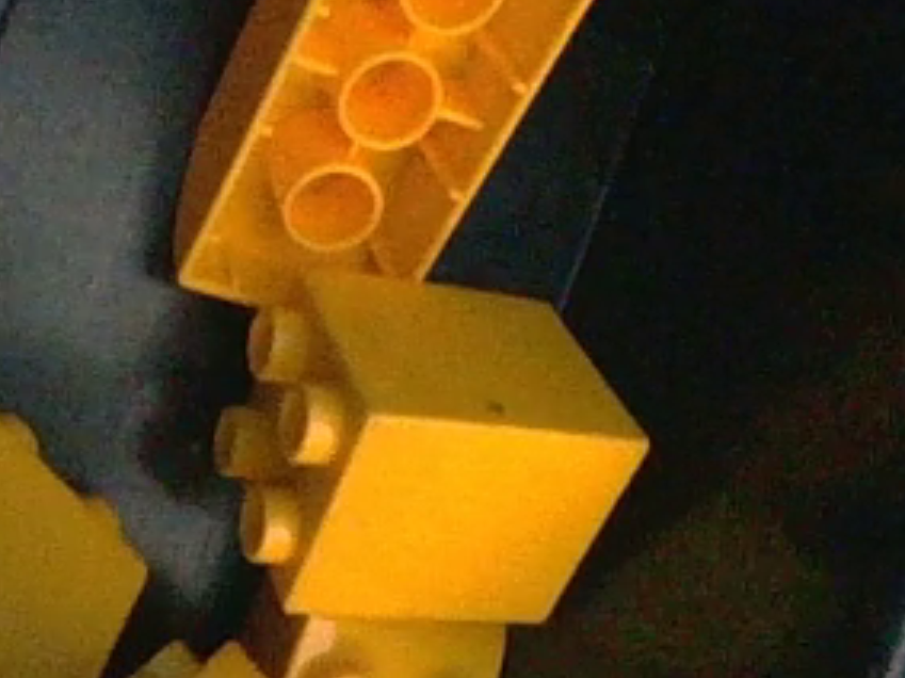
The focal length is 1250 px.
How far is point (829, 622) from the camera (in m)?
0.132
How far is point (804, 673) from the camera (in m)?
0.133
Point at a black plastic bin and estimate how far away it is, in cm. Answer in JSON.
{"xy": [817, 187], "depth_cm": 15.0}
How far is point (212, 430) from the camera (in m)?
0.174
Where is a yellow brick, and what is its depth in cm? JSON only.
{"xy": [433, 449], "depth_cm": 14.1}
